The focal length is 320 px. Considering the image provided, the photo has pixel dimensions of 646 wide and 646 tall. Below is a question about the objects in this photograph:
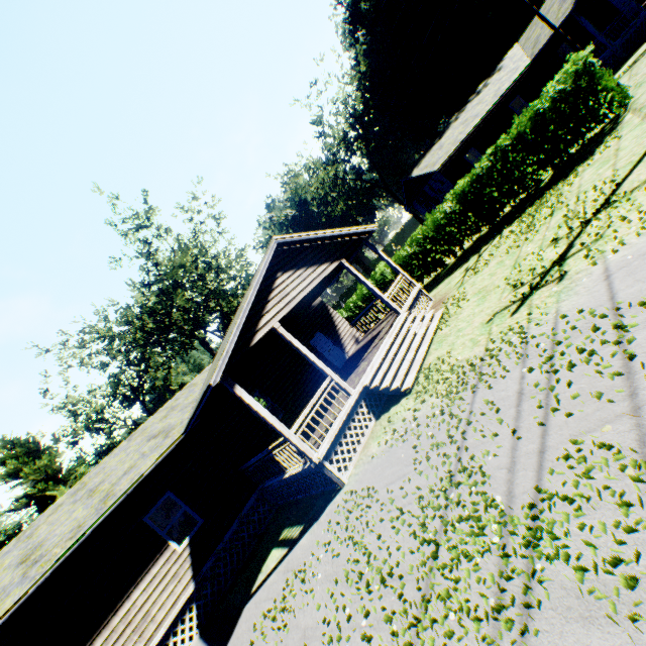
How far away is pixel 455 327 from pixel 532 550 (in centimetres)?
763

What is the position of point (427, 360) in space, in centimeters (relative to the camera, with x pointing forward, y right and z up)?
(1041, 337, -122)

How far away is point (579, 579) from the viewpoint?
9.75 feet

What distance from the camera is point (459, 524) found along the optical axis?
182 inches

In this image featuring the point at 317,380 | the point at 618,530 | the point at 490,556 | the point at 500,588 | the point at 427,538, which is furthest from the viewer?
the point at 317,380

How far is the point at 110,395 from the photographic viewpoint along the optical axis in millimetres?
54906

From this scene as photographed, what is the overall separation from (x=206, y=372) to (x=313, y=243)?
31.4 feet

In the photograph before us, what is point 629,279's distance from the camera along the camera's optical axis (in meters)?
5.38

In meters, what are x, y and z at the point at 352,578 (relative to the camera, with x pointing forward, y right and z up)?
(5.66, 0.52, -4.49)

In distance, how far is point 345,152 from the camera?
4453cm

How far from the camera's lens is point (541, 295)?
7398 millimetres

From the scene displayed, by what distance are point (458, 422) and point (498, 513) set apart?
229 cm

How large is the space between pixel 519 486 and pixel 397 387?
5629 millimetres

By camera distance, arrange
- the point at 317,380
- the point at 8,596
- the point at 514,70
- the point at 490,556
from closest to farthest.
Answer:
1. the point at 490,556
2. the point at 8,596
3. the point at 317,380
4. the point at 514,70

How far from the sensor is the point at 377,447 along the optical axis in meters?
8.81

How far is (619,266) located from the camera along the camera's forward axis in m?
5.82

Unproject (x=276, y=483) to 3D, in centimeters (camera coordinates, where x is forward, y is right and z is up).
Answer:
(1078, -157, -537)

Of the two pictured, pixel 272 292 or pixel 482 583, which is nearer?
pixel 482 583

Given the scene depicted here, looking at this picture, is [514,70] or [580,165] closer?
[580,165]

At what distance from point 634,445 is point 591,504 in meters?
0.78

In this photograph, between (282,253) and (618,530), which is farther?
(282,253)

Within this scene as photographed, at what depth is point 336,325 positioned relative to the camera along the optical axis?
1875 cm

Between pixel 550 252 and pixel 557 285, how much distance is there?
203cm
